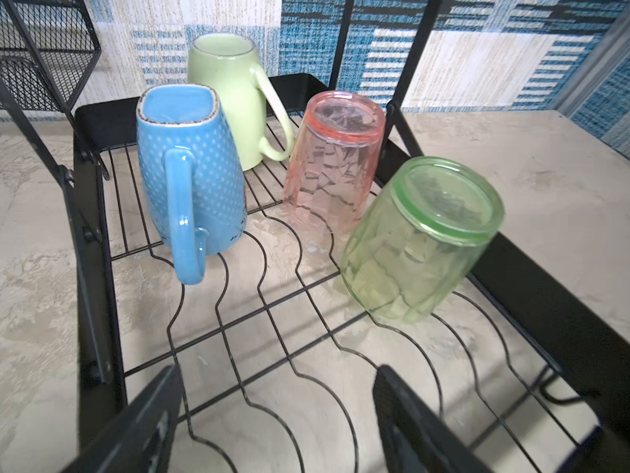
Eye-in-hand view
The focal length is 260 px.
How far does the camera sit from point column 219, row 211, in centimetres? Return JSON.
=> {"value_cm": 17.8}
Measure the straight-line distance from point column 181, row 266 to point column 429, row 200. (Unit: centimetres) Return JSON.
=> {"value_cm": 14.9}
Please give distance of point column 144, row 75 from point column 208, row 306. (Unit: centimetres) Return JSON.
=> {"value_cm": 32.0}
